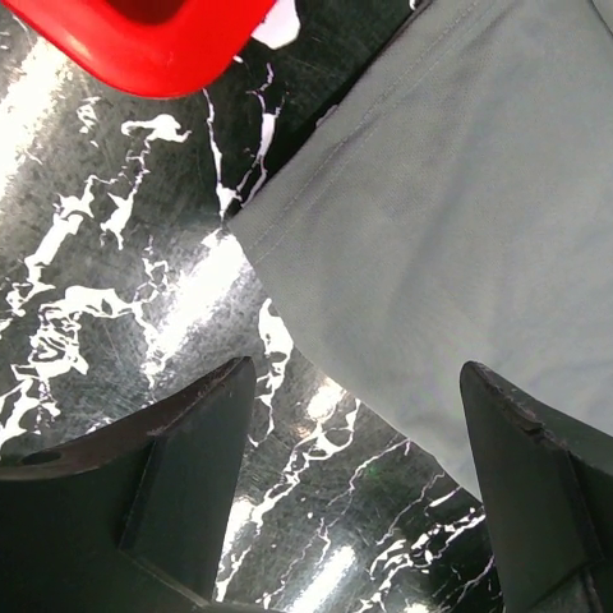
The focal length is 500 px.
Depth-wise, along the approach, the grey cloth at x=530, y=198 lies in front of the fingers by 0.127 m.
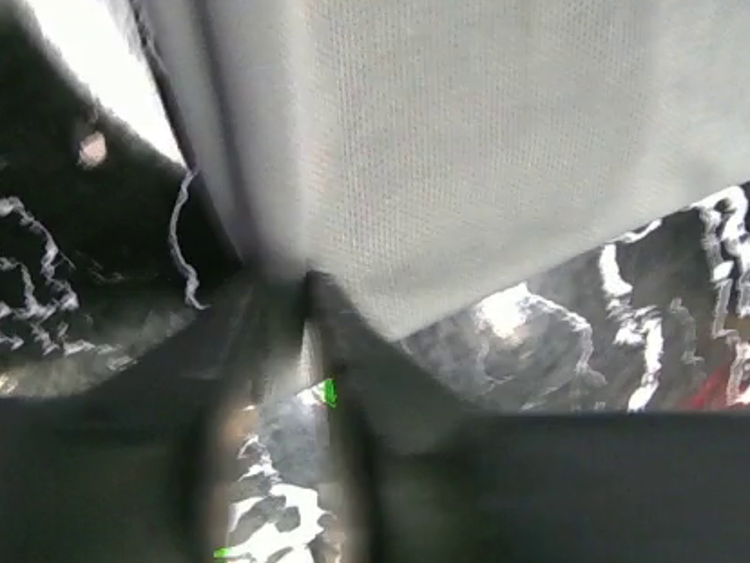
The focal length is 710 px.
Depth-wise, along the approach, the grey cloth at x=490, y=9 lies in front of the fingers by 0.046 m.
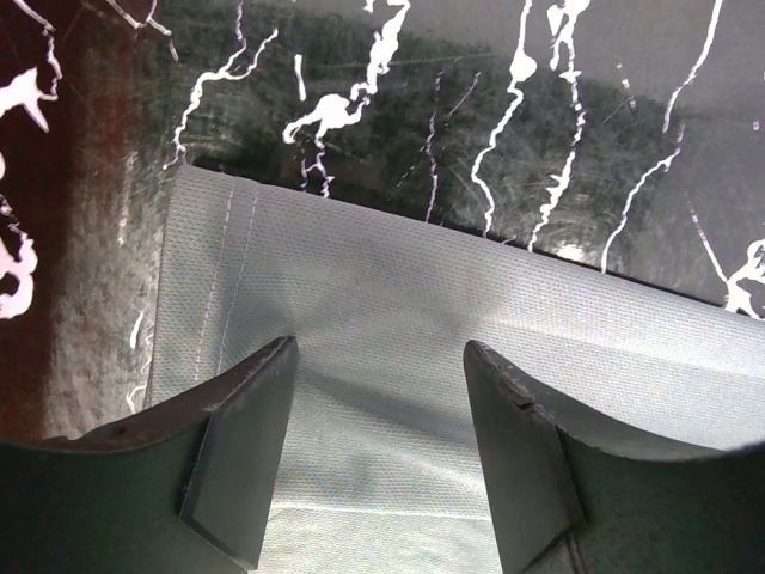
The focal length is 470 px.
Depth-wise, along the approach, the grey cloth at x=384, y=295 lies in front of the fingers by 0.013 m.
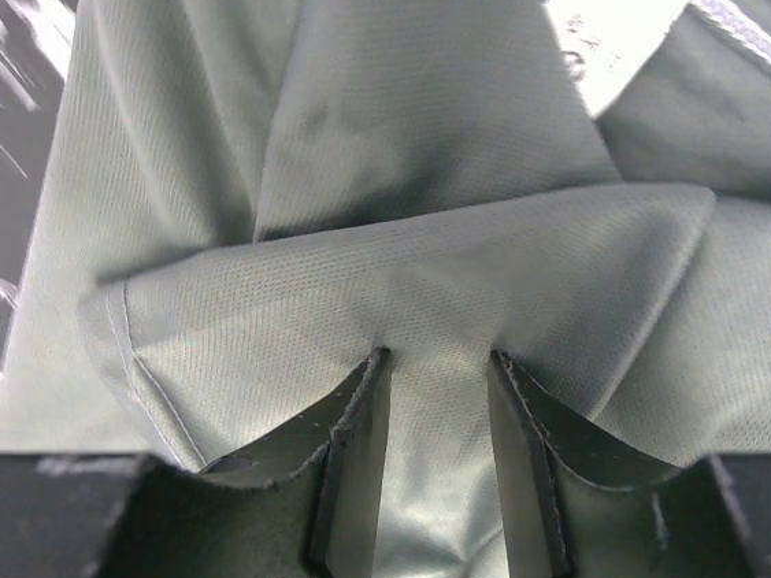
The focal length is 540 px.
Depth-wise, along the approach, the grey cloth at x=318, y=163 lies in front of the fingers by 0.027 m.
